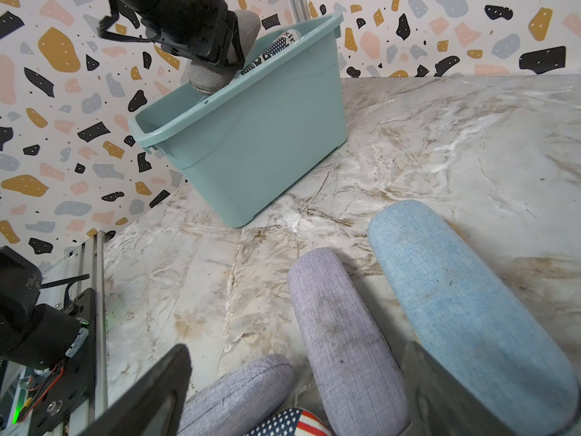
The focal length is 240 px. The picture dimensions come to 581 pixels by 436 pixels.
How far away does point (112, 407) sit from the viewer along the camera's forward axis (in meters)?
0.066

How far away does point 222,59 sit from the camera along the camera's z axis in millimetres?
314

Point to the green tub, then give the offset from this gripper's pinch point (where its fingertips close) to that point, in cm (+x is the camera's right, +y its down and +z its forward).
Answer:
(255, 151), offset (-5.2, -13.6, 24.3)

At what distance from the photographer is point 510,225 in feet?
0.762

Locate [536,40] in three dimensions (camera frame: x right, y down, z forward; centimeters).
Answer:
(38.7, -26.0, 37.1)

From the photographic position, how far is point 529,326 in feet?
0.411

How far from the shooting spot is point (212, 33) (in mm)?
292

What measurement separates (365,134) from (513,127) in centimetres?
20.2

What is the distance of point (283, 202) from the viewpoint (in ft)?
1.294

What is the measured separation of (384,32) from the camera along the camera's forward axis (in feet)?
1.782

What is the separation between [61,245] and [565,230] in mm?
850

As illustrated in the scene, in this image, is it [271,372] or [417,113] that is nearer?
[271,372]

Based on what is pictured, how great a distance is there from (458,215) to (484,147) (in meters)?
0.117

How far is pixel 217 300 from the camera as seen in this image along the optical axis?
312 millimetres

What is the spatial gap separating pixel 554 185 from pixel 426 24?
1.308 feet

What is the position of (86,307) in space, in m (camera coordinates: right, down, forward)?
(-0.318, 0.130, 0.390)

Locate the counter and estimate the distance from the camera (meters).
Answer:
(481,131), 0.329 meters

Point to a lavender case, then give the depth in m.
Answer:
(346,332), 0.191 m

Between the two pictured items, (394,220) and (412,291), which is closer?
(412,291)
